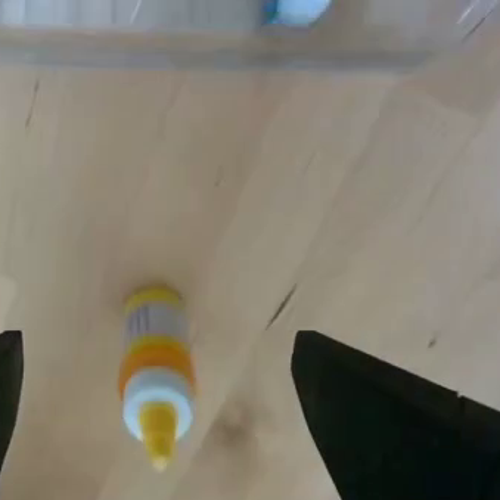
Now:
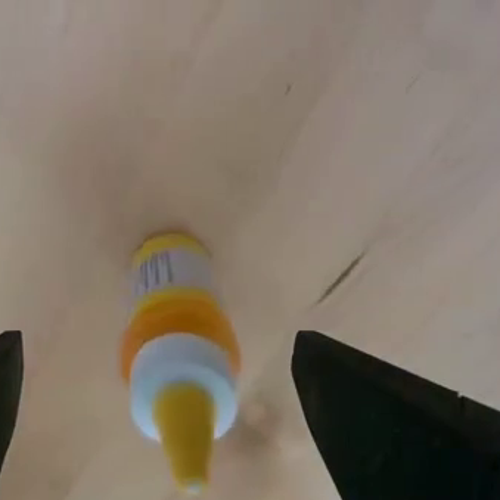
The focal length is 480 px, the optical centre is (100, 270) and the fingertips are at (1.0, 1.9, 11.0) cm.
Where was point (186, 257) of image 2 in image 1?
[162, 308]
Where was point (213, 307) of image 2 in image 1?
[177, 346]
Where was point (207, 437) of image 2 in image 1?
[172, 441]
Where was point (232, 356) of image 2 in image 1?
[190, 382]
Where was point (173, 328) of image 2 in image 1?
[150, 363]
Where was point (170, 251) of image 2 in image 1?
[149, 305]
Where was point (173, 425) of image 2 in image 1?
[151, 434]
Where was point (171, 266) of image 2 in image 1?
[148, 318]
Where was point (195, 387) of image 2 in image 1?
[165, 406]
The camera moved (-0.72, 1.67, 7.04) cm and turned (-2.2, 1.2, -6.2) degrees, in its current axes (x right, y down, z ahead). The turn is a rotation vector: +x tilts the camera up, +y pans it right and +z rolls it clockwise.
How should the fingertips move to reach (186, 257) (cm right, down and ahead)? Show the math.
Same point in image 1: (162, 308)
Lens distortion: small
Corrected for the turn = (162, 308) rotated by (2.2, -1.2, 6.2) degrees = (148, 295)
Shift in x = 148 - 186 = -38 px
Pixels from centre = 148 - 100 = 48 px
Depth = (focal length * move right - pixels from centre * move ahead) / shift = (480 * (-0.72) - 48 * 7.04) / (-38) = (-345.6 - 337.92) / (-38) = -683.52 / (-38) = 18.0 cm
Right of the camera = (x - centre x) * depth / focal length = (186 - 100) * 18.0 / 480 = 3.2 cm
Down from the camera = (y - centre y) * depth / focal length = (257 - 270) * 18.0 / 480 = -0.5 cm
Offset = (right, down, depth) - fingertips = (3.2, -0.5, 18.0) - (1.0, 1.9, 11.0) = (2.2, -2.4, 7.0) cm
Between the fingers? no
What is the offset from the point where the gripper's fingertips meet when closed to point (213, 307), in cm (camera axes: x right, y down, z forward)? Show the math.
Same point in image 1: (177, 346)
Lens distortion: small
Corrected for the turn = (177, 346) rotated by (2.2, -1.2, 6.2) degrees = (159, 334)
Shift in x = 159 - 213 = -54 px
Pixels from centre = 159 - 100 = 59 px
Depth = (focal length * move right - pixels from centre * move ahead) / shift = (480 * (-0.72) - 59 * 7.04) / (-54) = (-345.6 - 415.36) / (-54) = -760.96 / (-54) = 14.1 cm
Right of the camera = (x - centre x) * depth / focal length = (213 - 100) * 14.1 / 480 = 3.3 cm
Down from the camera = (y - centre y) * depth / focal length = (307 - 270) * 14.1 / 480 = 1.1 cm
Offset = (right, down, depth) - fingertips = (3.3, 1.1, 14.1) - (1.0, 1.9, 11.0) = (2.3, -0.8, 3.1) cm
Between the fingers? no
